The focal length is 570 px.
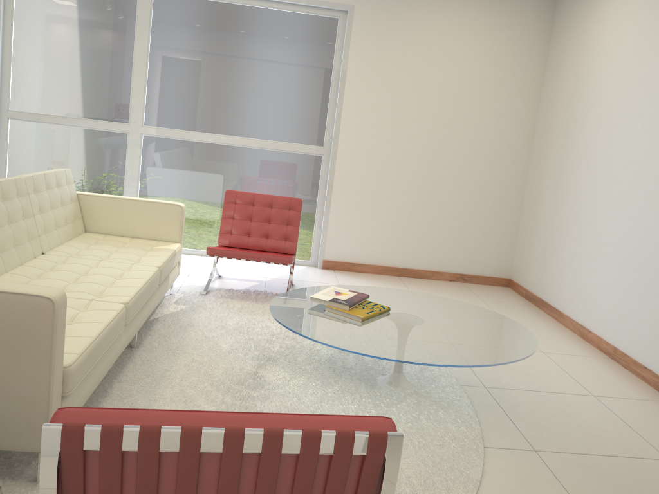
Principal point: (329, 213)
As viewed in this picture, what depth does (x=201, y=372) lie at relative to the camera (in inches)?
125

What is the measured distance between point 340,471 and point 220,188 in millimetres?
4925

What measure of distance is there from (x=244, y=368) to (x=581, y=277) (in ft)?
10.0

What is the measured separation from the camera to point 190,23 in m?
5.65

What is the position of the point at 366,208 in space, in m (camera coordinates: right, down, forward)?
(0.39, -0.06, 5.98)

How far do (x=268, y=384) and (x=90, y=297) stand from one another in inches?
41.3

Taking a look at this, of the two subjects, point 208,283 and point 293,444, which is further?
point 208,283

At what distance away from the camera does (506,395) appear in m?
3.39

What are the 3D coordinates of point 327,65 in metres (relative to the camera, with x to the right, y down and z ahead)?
(-0.02, -1.51, 5.81)

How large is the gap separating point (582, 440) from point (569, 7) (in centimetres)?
423

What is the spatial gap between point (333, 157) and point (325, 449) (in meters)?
4.85

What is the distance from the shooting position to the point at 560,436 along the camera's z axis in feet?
9.70

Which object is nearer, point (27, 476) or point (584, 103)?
point (27, 476)

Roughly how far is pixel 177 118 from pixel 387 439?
5093 mm

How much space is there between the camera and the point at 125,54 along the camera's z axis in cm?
564

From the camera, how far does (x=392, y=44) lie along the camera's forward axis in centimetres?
577

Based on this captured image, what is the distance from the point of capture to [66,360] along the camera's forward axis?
215 cm

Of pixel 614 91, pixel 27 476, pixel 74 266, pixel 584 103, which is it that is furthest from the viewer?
pixel 584 103

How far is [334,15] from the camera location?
573 cm

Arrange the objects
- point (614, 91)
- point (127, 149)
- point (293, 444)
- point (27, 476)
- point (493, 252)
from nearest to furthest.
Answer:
point (293, 444) < point (27, 476) < point (614, 91) < point (127, 149) < point (493, 252)

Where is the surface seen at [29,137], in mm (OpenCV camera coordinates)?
(-2988, -759, 5683)

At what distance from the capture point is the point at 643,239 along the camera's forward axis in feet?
13.3

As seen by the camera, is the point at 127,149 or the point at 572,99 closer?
the point at 572,99
